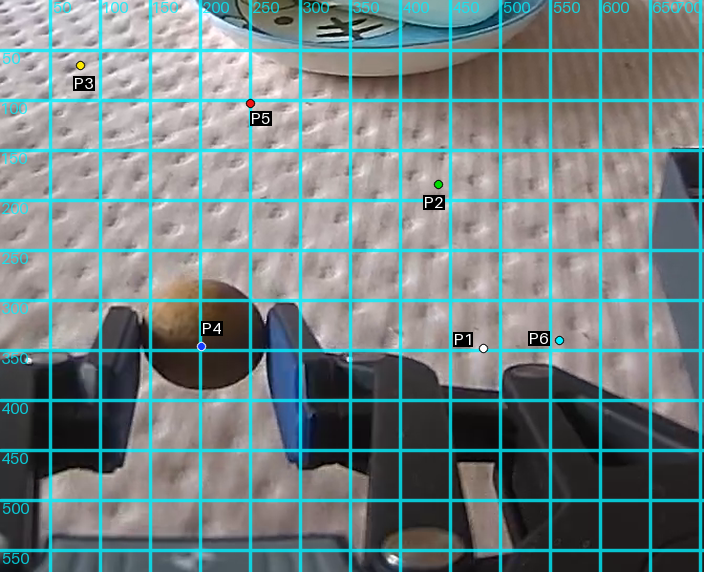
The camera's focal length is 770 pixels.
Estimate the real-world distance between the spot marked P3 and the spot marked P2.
Around 21.4 cm.
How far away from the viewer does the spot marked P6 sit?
Around 25.0 cm.
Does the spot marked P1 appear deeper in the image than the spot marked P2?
Nope.
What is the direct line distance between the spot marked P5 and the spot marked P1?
Around 17.8 cm.
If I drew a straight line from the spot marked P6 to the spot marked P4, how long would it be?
Around 14.8 cm.
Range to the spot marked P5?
Around 35.9 cm.
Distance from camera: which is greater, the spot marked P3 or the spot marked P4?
The spot marked P3.
